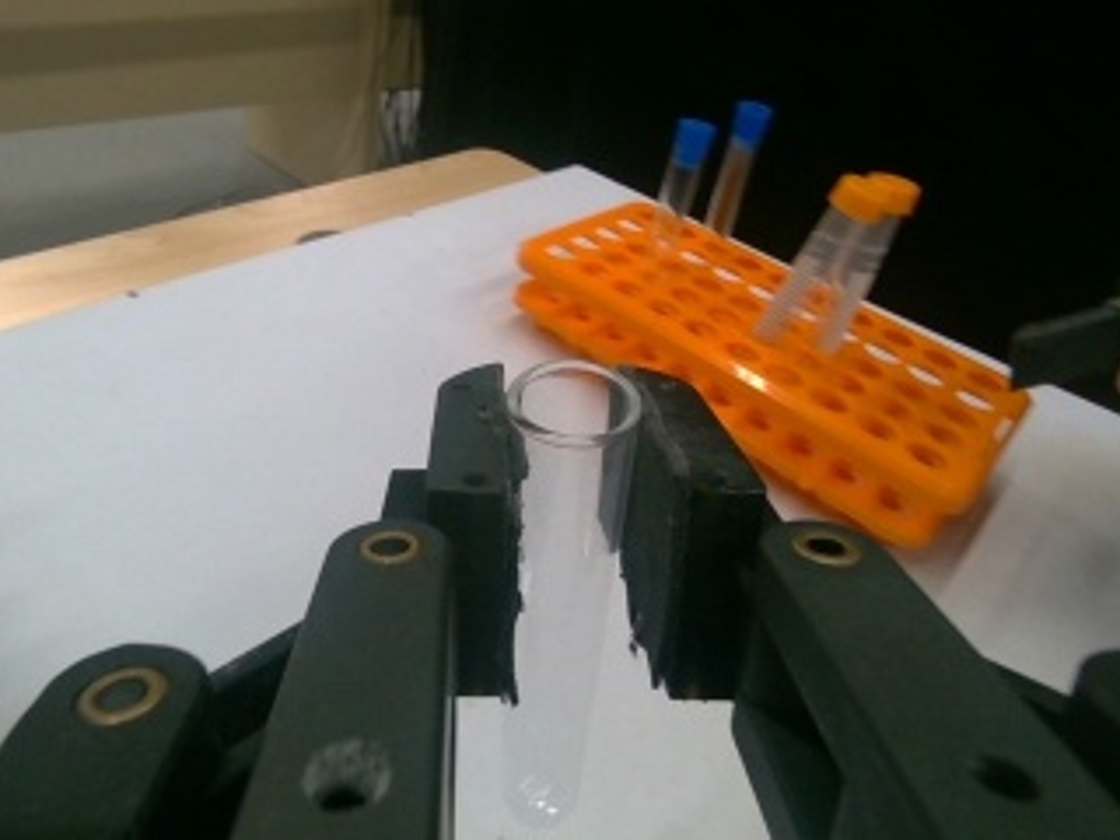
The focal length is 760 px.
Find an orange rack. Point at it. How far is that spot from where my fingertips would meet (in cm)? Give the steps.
Where the fingertips would meet: pixel (550, 433), depth ≈ 11.2 cm
Orange rack: pixel (876, 425), depth ≈ 33.1 cm
Forward = object depth - fingertip depth = 33.1 - 11.2 = 21.9 cm
Right of the fingertips ≈ 16.2 cm
Down from the fingertips ≈ 0.0 cm
Straight-line distance = √(forward² + right² + down²) = √(21.9² + 16.2² + 0.0²) = 27.2 cm
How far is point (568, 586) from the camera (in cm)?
10.1
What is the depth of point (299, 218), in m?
0.541
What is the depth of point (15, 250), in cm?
166.1
